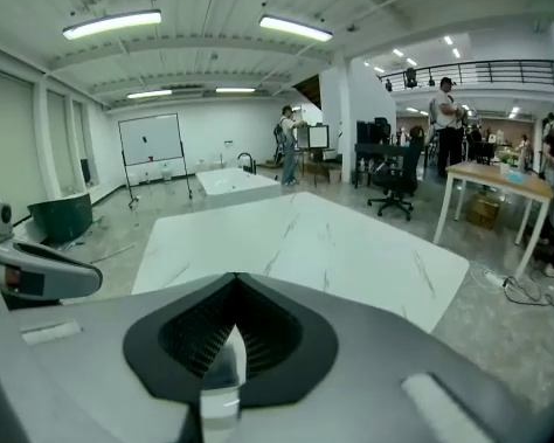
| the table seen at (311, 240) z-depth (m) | 0.50 |
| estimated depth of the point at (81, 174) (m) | 2.28 |
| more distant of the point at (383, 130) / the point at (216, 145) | point at (216, 145) |
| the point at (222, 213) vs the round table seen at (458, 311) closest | not in frame |
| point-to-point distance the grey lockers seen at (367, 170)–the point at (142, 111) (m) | can't see any grey lockers |
